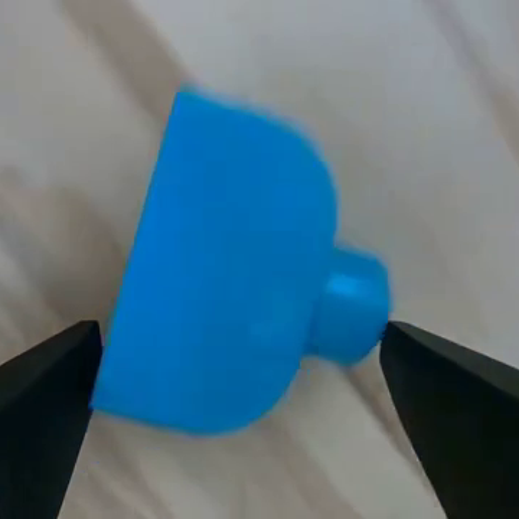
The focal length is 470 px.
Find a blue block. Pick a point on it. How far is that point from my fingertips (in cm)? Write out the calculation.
Where the fingertips would meet: pixel (249, 345), depth ≈ 11.0 cm
Blue block: pixel (227, 268), depth ≈ 8.8 cm
Ahead = object depth - fingertip depth = 8.8 - 11.0 = -2.2 cm
Right of the fingertips ≈ -0.6 cm
Down from the fingertips ≈ -1.8 cm
Straight-line distance = √(ahead² + right² + down²) = √((-2.2)² + (-0.6)² + (-1.8)²) = 2.9 cm
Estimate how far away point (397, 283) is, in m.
0.127
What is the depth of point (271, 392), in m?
0.092
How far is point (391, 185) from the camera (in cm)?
12.6
